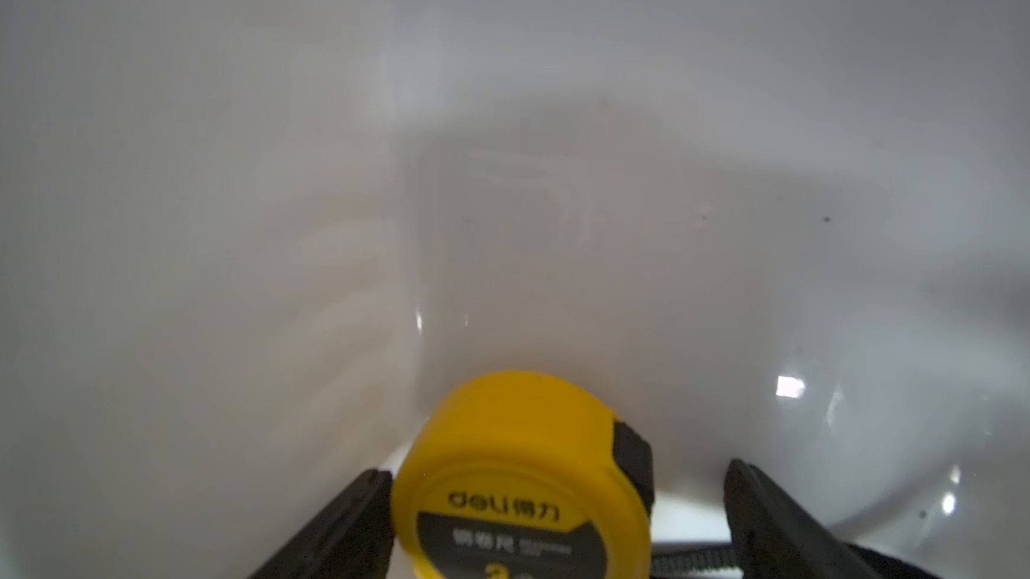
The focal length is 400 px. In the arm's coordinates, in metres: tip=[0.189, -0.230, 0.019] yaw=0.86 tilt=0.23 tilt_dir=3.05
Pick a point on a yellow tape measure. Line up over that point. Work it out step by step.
Yellow tape measure: pixel (522, 457)
Where the gripper would land: (562, 487)
Offset right in the picture ≈ -0.004 m
Offset up in the picture ≈ 0.023 m
Picture right, in the arm's axes = (cos(yaw), sin(yaw)) = (cos(0.86), sin(0.86)) = (0.652, 0.758)
Picture up, in the arm's axes = (-sin(yaw), cos(yaw)) = (-0.758, 0.652)
Move = offset right × picture right + offset up × picture up = -0.004 × (0.652, 0.758) + 0.023 × (-0.758, 0.652) = (-0.020, 0.012) m
Target = tip + move = (0.189, -0.230) + (-0.020, 0.012) = (0.169, -0.218) m
Length of the move = √((-0.020)² + 0.012²) = 0.023 m
Already lined up (within 0.02 m)? 0.023 ≥ 0.02, so no
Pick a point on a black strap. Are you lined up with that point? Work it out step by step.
Black strap: pixel (688, 558)
Where the gripper would land: (562, 487)
Offset right in the picture ≈ 0.033 m
Offset up in the picture ≈ -0.023 m
Picture right, in the arm's axes = (cos(yaw), sin(yaw)) = (cos(0.86), sin(0.86)) = (0.652, 0.758)
Picture up, in the arm's axes = (-sin(yaw), cos(yaw)) = (-0.758, 0.652)
Move = offset right × picture right + offset up × picture up = 0.033 × (0.652, 0.758) + (-0.023) × (-0.758, 0.652) = (0.039, 0.010) m
Target = tip + move = (0.189, -0.230) + (0.039, 0.010) = (0.228, -0.220) m
Length of the move = √(0.039² + 0.010²) = 0.040 m
Lined up (within 0.02 m)? 0.040 ≥ 0.02, so no
